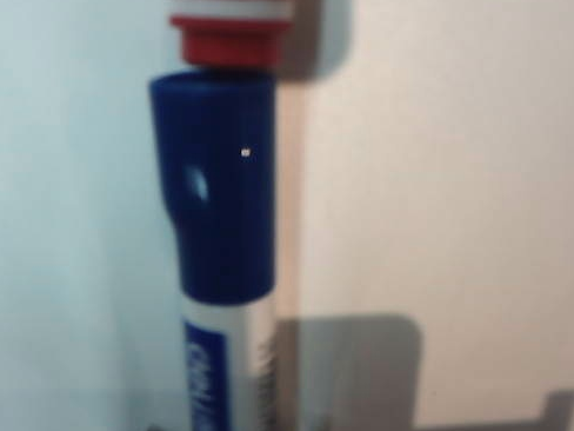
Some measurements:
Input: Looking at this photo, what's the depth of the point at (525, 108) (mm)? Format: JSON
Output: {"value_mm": 85}
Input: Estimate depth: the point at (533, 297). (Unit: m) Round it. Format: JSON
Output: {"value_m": 0.10}
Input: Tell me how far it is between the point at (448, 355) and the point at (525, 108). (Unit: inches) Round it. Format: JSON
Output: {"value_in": 2}
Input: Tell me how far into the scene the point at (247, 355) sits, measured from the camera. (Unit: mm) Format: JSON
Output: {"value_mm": 83}
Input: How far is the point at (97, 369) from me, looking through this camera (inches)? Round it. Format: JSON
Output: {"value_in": 4}
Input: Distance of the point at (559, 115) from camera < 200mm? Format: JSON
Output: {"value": true}
